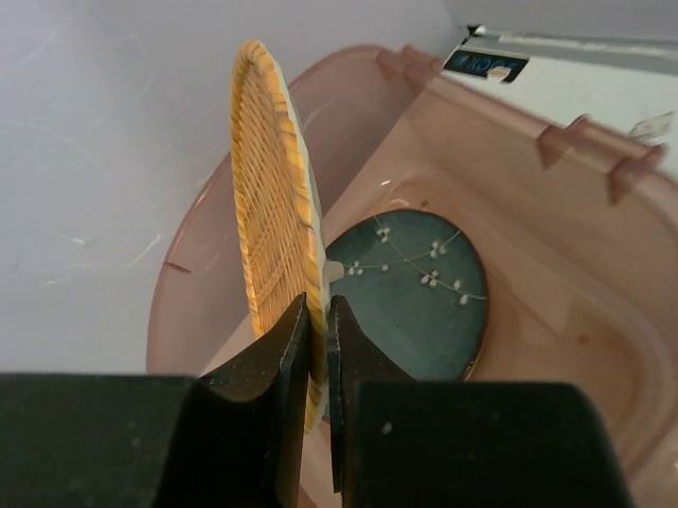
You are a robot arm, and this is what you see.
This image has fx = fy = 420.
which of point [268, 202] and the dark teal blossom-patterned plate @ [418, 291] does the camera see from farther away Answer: The dark teal blossom-patterned plate @ [418, 291].
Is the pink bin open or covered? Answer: open
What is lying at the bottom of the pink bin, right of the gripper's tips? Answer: a dark plate with a blossom pattern
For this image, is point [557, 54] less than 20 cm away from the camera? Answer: No.
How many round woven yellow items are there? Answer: one
